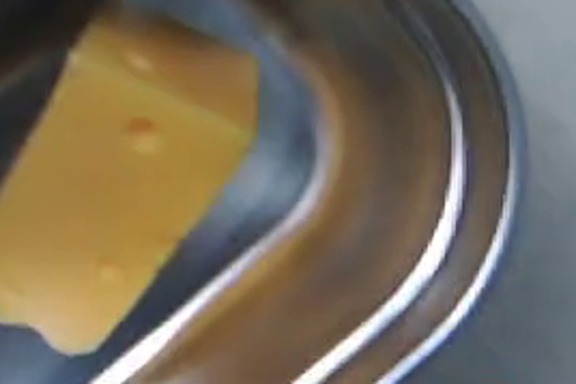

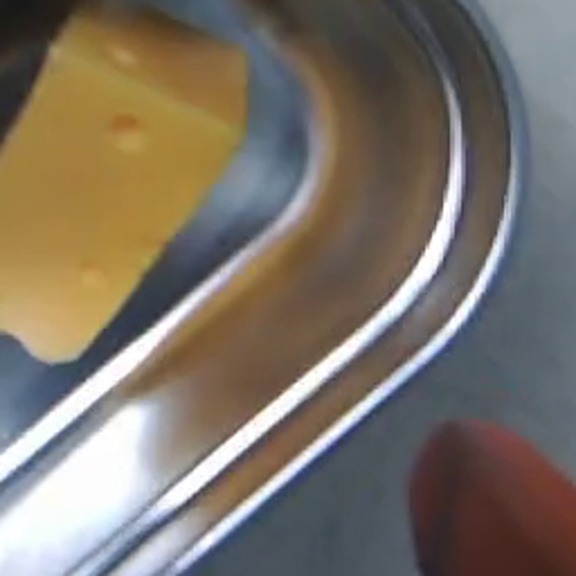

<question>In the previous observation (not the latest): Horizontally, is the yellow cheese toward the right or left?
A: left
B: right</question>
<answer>A</answer>
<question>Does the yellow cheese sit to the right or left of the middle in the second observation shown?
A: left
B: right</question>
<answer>A</answer>
